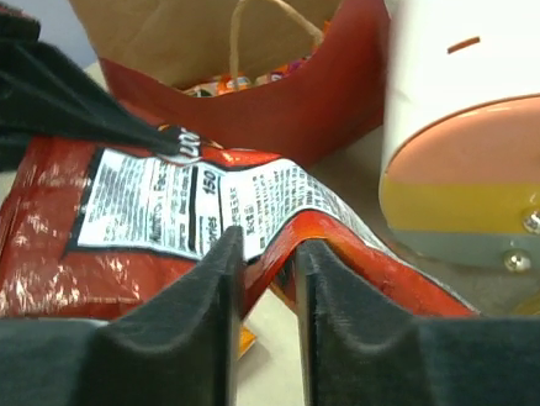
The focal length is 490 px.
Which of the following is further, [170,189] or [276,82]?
[276,82]

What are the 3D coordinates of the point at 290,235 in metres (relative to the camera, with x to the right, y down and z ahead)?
(0.006, 0.009, 0.137)

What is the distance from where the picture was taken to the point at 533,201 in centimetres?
34.9

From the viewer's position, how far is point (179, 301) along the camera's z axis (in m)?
0.09

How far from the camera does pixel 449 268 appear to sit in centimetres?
49.3

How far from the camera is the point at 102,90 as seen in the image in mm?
223

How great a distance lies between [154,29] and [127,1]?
4.5 centimetres

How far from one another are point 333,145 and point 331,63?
187 mm

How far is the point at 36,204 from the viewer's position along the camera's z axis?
169 millimetres

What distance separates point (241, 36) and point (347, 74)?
0.782 feet

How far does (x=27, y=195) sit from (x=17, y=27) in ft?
0.25

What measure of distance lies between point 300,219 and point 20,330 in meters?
0.11

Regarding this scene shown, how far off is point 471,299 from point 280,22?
1.294 ft

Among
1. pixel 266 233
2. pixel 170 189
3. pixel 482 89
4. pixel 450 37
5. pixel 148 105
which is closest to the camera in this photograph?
pixel 266 233

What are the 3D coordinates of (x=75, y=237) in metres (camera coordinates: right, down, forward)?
(-0.064, 0.011, 0.160)

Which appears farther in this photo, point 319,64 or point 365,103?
point 365,103

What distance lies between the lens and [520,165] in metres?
0.32

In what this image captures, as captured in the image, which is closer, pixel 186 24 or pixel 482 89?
pixel 482 89

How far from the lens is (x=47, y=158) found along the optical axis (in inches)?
7.30

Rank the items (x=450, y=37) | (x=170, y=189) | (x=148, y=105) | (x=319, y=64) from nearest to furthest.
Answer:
(x=170, y=189) < (x=450, y=37) < (x=319, y=64) < (x=148, y=105)

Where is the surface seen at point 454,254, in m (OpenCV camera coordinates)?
(0.171, 0.048, 0.449)

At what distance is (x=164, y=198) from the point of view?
176 mm

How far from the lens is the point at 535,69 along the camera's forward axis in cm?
28.5
